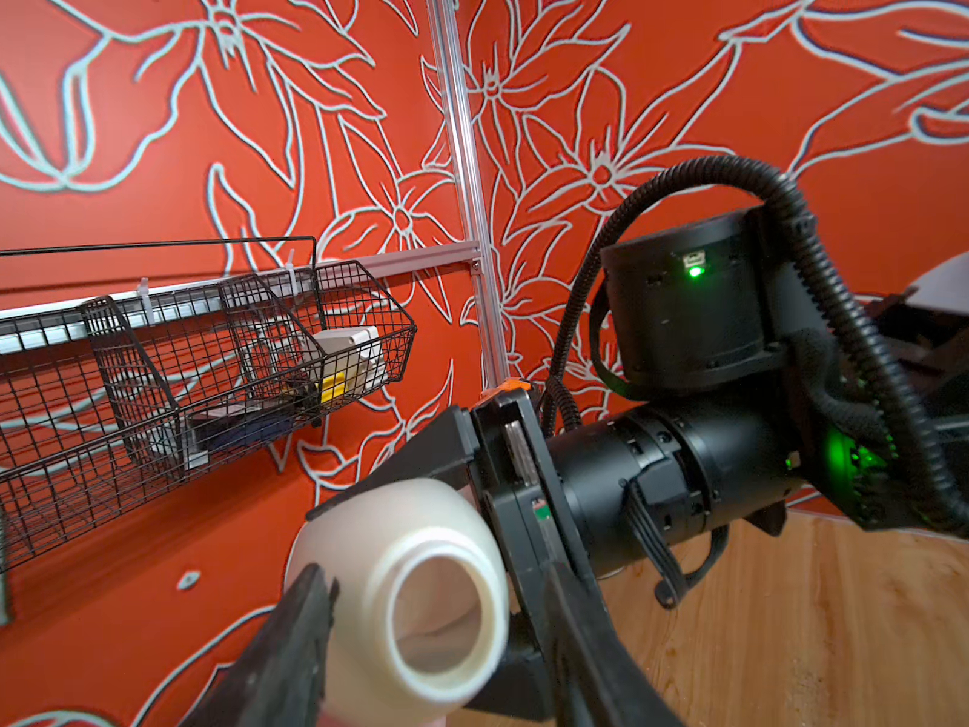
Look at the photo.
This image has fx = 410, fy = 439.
Relative to the camera, the white bottle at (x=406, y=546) sits at a depth of nine centimetres.
